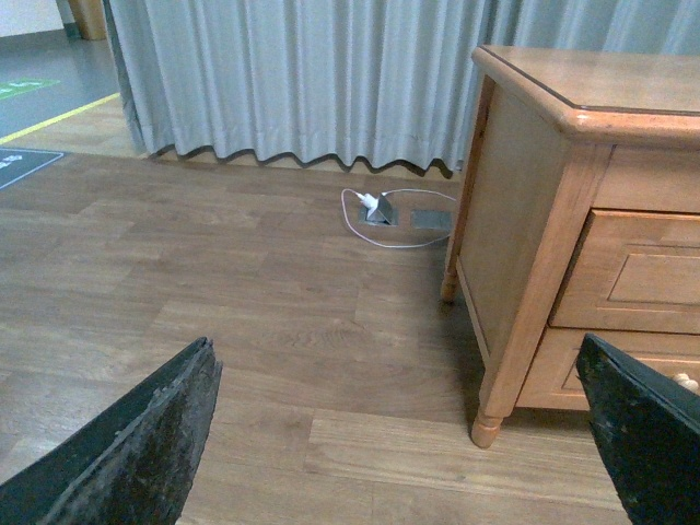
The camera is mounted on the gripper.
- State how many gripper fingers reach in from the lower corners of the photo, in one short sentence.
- There are two gripper fingers.
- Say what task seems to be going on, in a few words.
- Unclear, possibly approaching a wooden cabinet
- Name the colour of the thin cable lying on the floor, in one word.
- White
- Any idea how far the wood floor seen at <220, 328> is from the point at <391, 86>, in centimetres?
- 100.0 centimetres
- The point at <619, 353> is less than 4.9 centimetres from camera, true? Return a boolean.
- False
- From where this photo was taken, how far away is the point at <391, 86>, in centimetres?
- 145.2 centimetres
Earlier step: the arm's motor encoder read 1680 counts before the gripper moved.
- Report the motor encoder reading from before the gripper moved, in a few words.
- 1680 counts
